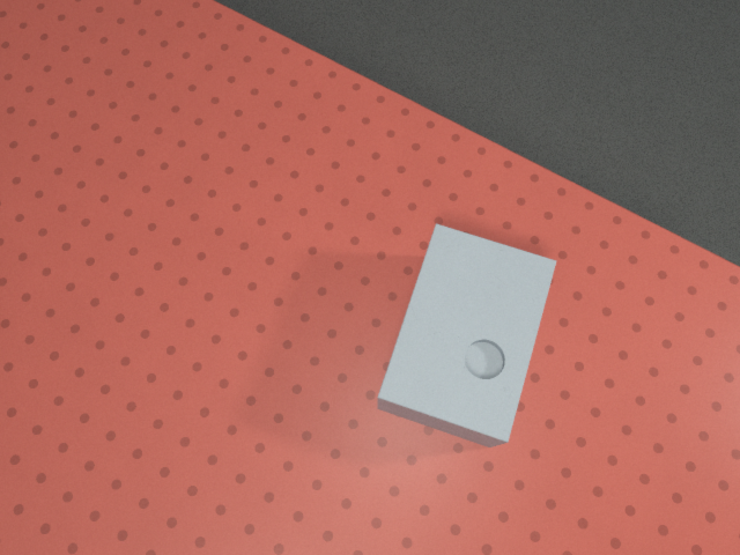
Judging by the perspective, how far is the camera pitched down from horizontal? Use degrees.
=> 72 deg
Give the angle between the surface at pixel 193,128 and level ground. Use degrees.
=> 0 deg
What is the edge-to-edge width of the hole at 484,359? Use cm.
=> 2.7 centimetres
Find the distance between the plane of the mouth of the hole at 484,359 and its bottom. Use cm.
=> 0.8 centimetres
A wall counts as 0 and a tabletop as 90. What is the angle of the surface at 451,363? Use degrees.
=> 90 deg
